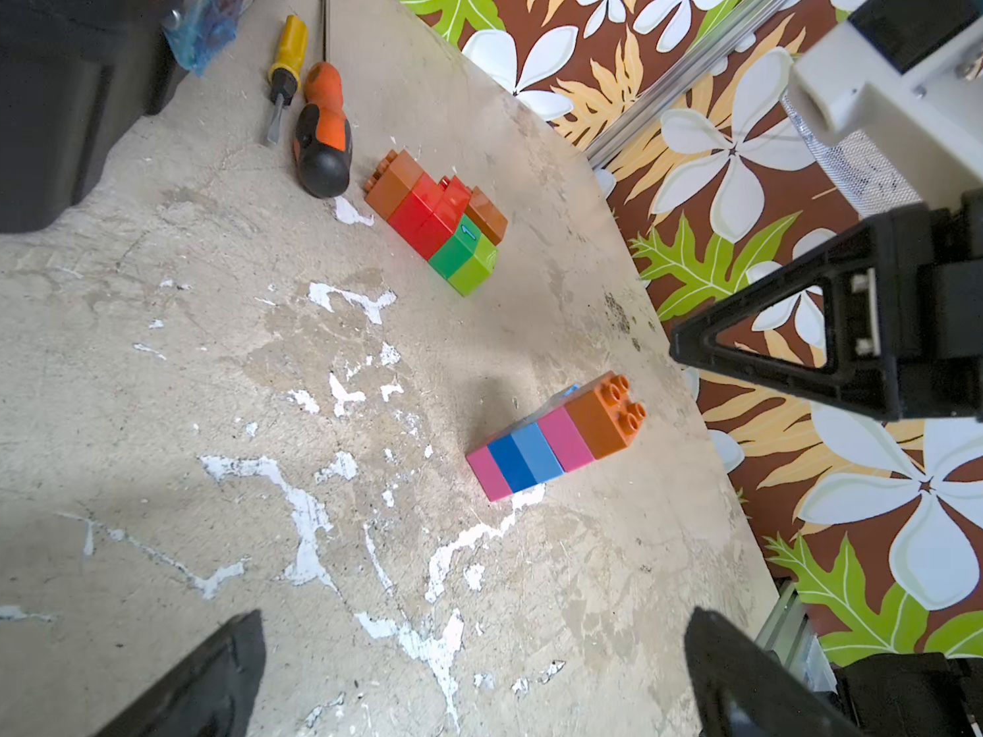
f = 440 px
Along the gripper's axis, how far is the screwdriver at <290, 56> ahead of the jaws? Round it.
0.28 m.
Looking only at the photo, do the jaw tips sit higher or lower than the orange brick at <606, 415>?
Lower.
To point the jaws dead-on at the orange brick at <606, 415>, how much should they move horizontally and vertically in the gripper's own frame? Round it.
0.06 m to the right, 0.02 m down.
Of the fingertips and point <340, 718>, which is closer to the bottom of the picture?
Point <340, 718>.
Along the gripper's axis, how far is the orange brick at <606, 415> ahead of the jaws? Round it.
0.13 m.
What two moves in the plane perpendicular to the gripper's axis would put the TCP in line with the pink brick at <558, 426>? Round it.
0.04 m to the right, 0.03 m down.
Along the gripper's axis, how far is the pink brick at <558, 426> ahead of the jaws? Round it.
0.14 m.
